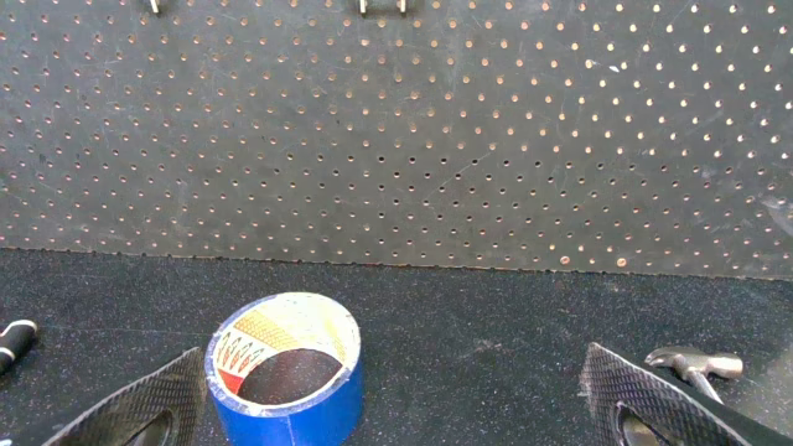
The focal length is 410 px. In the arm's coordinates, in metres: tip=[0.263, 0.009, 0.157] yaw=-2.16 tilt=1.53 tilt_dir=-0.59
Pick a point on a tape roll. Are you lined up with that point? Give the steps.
Tape roll: at (281, 363)
Going straight down, the gripper lands: below the picture
Error right in the picture ≈ -0.080 m
Error up in the picture ≈ 0.125 m
Picture right, in the arm's axes = (cos(yaw), sin(yaw)) = (cos(-2.16), sin(-2.16)) = (-0.556, -0.831)
Picture up, in the arm's axes = (-sin(yaw), cos(yaw)) = (0.831, -0.556)
Move = error right · picture right + error up · picture up = -0.080 · (-0.556, -0.831) + 0.125 · (0.831, -0.556) = (0.148, -0.003) m
New position = tip + move = (0.263, 0.009) + (0.148, -0.003) = (0.411, 0.006) m
Distance to move = √(0.148² + (-0.003)²) = 0.148 m
Lined up (within 0.02 m)? 0.148 ≥ 0.02, so no
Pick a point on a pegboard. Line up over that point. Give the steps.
Pegboard: at (533, 134)
Going straight down, the gripper lands: below the picture
Error right in the picture ≈ 0.105 m
Error up in the picture ≈ 0.242 m
Picture right, in the arm's axes = (cos(yaw), sin(yaw)) = (cos(-2.16), sin(-2.16)) = (-0.556, -0.831)
Picture up, in the arm's axes = (-sin(yaw), cos(yaw)) = (0.831, -0.556)
Move = error right · picture right + error up · picture up = 0.105 · (-0.556, -0.831) + 0.242 · (0.831, -0.556) = (0.143, -0.222) m
New position = tip + move = (0.263, 0.009) + (0.143, -0.222) = (0.406, -0.213) m
Distance to move = √(0.143² + (-0.222)²) = 0.264 m
Lined up before moving (within 0.02 m)? 0.264 ≥ 0.02, so no
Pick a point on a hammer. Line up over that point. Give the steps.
Hammer: at (692, 363)
Going straight down, the gripper lands: below the picture
Error right in the picture ≈ 0.197 m
Error up in the picture ≈ 0.117 m
Picture right, in the arm's axes = (cos(yaw), sin(yaw)) = (cos(-2.16), sin(-2.16)) = (-0.556, -0.831)
Picture up, in the arm's axes = (-sin(yaw), cos(yaw)) = (0.831, -0.556)
Move = error right · picture right + error up · picture up = 0.197 · (-0.556, -0.831) + 0.117 · (0.831, -0.556) = (-0.012, -0.229) m
New position = tip + move = (0.263, 0.009) + (-0.012, -0.229) = (0.251, -0.220) m
Distance to move = √((-0.012)² + (-0.229)²) = 0.229 m
Lined up before moving (within 0.02 m)? 0.229 ≥ 0.02, so no
